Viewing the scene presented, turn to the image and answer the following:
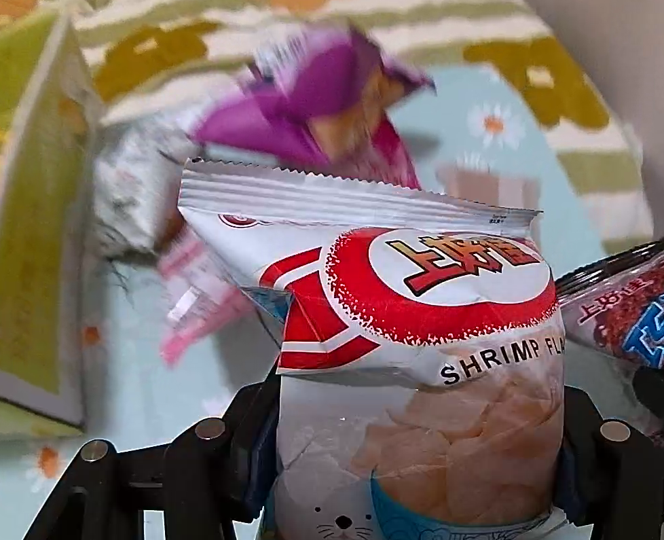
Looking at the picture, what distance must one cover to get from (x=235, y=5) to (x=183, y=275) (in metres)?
0.763

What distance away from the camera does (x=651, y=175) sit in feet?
2.032

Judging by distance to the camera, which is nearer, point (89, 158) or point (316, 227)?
point (316, 227)

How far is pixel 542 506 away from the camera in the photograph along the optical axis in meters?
0.075

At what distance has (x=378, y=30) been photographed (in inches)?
27.18

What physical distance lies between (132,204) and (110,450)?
0.598 ft

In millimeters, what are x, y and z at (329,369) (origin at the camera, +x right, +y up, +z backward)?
(-1, -20, -83)

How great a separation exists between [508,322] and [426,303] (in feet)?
0.063

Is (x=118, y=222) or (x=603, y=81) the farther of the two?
(x=603, y=81)

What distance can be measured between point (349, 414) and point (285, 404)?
0.014 metres

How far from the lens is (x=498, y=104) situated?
36.5 cm

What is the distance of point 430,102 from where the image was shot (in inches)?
14.55

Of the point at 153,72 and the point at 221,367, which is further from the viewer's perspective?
the point at 153,72

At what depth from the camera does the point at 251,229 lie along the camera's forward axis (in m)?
0.105

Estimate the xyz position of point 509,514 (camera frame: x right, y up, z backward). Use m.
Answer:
(0.035, -0.053, -0.072)

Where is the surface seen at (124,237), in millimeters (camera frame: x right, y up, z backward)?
(-124, 17, -225)

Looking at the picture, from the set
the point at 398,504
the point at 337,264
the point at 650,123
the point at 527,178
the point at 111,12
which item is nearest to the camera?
the point at 398,504

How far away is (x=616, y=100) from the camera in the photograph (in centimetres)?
67.0

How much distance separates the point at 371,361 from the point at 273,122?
0.589 ft

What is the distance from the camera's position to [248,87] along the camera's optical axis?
225 mm

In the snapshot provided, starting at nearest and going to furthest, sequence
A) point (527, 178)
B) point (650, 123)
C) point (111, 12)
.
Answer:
1. point (527, 178)
2. point (650, 123)
3. point (111, 12)

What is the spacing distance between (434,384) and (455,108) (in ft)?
1.150

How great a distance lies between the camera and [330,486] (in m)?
0.076
